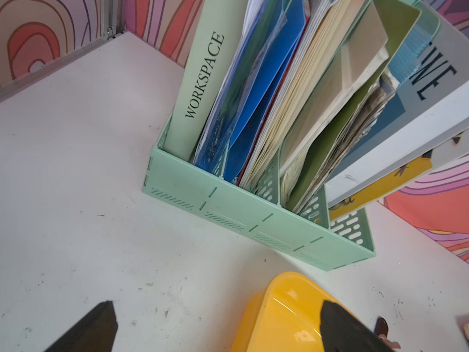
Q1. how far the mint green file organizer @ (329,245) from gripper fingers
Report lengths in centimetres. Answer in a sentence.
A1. The distance from the fingertips to the mint green file organizer is 26.6 cm.

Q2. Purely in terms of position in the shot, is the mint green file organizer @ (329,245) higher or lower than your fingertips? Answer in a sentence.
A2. In the shot, the mint green file organizer @ (329,245) appears higher than the fingertips.

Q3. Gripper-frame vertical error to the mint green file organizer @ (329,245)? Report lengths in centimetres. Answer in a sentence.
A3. For the arm to point straight at the mint green file organizer @ (329,245), its up/down shift in the gripper's frame is 11.5 cm down.

